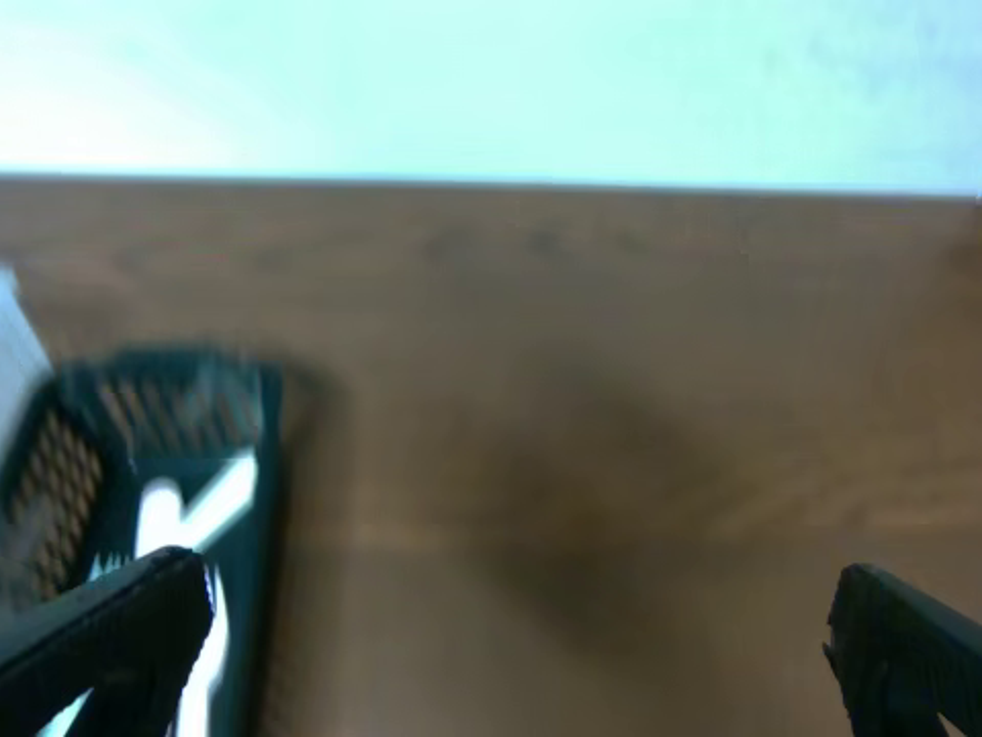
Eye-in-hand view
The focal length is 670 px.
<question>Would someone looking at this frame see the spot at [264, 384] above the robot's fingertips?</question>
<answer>Yes.</answer>
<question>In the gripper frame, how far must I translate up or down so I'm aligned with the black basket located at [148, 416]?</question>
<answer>It's 11.7 centimeters down in the gripper's frame.</answer>
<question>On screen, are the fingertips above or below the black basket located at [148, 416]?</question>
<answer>In the frame, the fingertips are below the black basket located at [148, 416].</answer>
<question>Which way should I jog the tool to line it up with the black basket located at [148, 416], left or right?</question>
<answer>Left, no doubt.</answer>
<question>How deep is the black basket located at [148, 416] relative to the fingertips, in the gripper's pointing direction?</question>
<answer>Estimated 26.8 centimeters.</answer>
